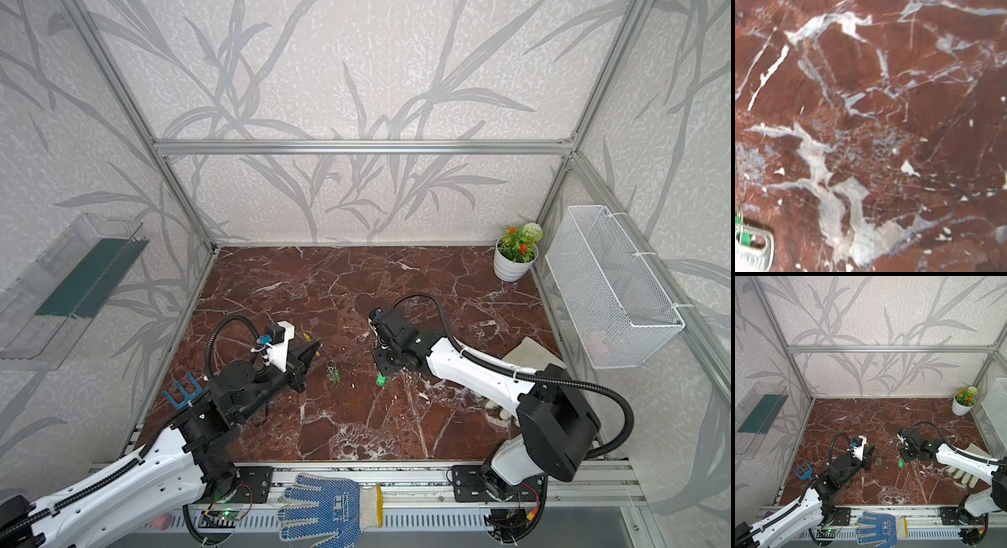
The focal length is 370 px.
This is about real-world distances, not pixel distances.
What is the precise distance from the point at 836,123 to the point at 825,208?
3.9cm

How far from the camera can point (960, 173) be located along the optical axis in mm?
209

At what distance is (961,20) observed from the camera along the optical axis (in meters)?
0.210

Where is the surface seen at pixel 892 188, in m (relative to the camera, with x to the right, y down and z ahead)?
(0.008, 0.023, 0.199)

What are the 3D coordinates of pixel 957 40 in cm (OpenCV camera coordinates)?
(3.8, -4.4, 20.9)

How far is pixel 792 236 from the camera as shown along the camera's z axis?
18.5 cm

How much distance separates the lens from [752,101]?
179mm

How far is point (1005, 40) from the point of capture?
0.216m

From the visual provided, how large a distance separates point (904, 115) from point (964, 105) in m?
0.029

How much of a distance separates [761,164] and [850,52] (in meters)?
0.068

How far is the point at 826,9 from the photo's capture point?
19.0cm

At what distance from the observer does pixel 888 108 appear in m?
0.199

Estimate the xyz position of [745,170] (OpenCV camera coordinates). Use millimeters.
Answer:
(-60, 17, 178)

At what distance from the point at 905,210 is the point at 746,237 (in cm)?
7.8

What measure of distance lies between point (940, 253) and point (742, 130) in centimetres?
10.9

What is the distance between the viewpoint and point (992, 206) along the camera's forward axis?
0.699 feet

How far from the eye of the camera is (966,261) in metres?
0.209

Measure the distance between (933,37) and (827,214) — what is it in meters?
0.096
